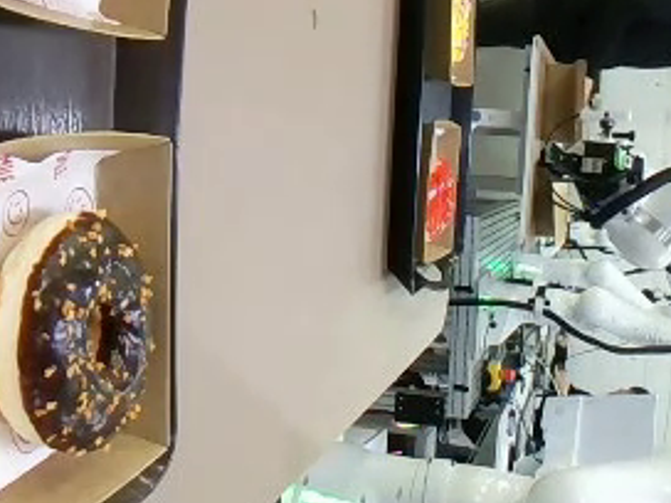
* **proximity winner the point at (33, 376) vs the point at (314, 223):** The point at (33, 376).
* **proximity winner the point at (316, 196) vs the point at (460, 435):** The point at (316, 196).
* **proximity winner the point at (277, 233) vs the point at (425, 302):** The point at (277, 233).
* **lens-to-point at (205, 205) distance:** 50 centimeters.
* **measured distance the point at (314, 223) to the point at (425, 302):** 41 centimeters.
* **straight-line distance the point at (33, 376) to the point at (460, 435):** 262 centimeters.
